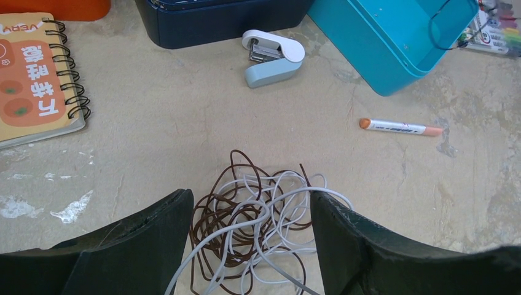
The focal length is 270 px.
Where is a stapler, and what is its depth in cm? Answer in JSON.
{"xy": [277, 51], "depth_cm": 27.8}
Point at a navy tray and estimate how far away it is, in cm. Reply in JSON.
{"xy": [188, 23], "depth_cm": 23.6}
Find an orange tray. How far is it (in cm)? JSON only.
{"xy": [82, 11], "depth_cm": 23.3}
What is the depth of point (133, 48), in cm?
25.1
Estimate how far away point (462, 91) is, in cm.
39.1
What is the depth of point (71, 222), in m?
0.205
